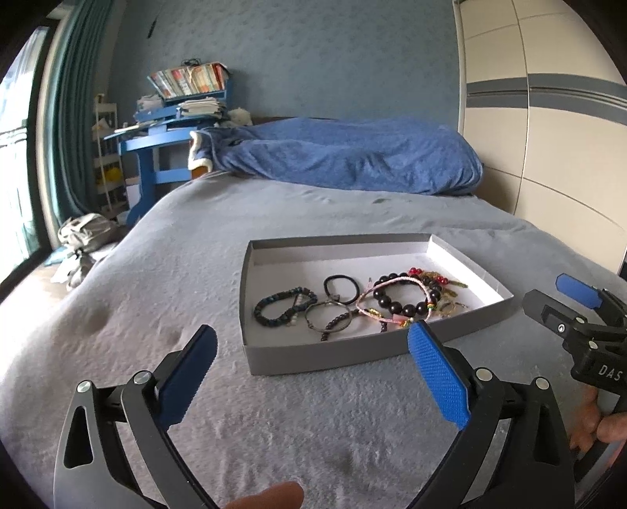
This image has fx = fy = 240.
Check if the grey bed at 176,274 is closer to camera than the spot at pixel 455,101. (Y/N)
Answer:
Y.
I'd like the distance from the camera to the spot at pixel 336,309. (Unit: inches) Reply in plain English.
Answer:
Seen from the camera, the spot at pixel 336,309 lies at a depth of 9.8 inches.
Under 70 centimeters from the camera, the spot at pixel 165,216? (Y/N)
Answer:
Y.
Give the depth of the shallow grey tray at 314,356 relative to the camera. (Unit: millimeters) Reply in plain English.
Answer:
The camera sees the shallow grey tray at 314,356 at a depth of 164 millimeters.
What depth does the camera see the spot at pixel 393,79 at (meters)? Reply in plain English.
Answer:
The spot at pixel 393,79 appears at a camera distance of 1.437 meters.
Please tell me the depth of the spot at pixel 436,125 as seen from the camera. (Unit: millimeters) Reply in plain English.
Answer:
The range from the camera to the spot at pixel 436,125 is 1048 millimeters.
